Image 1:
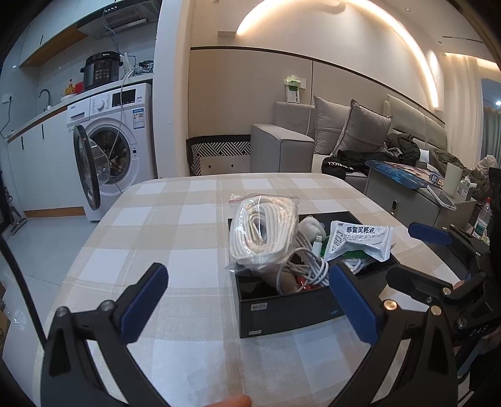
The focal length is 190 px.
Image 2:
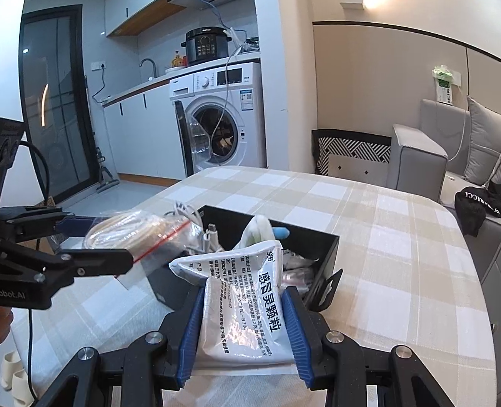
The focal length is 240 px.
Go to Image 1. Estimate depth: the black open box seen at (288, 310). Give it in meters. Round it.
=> It's about 0.15 m away.
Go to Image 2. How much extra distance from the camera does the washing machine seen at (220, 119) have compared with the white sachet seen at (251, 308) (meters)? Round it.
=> The washing machine seen at (220, 119) sits 1.13 m further back.
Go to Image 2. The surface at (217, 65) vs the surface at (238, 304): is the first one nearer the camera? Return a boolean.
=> False
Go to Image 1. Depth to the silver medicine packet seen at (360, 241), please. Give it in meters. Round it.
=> It's about 0.17 m away.
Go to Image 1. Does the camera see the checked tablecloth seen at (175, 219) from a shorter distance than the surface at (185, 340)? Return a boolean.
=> False
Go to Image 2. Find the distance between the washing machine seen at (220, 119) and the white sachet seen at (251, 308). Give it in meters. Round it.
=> 1.25 m
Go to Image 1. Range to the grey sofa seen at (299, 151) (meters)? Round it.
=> It's 0.86 m away.
